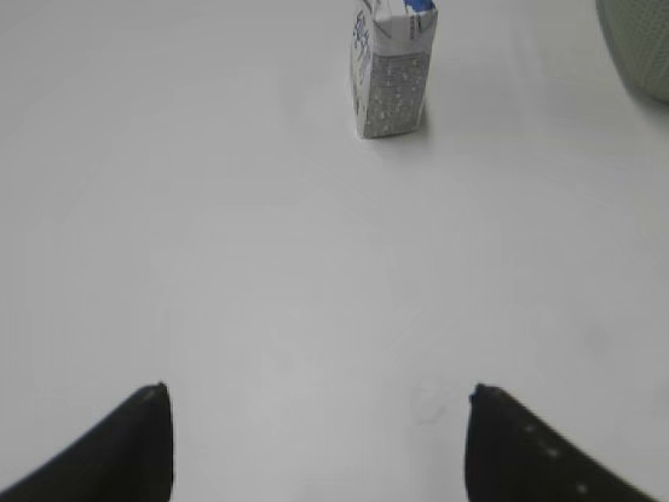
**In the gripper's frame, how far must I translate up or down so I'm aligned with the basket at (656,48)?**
Up 2.9 inches

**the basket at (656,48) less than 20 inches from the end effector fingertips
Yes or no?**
Yes

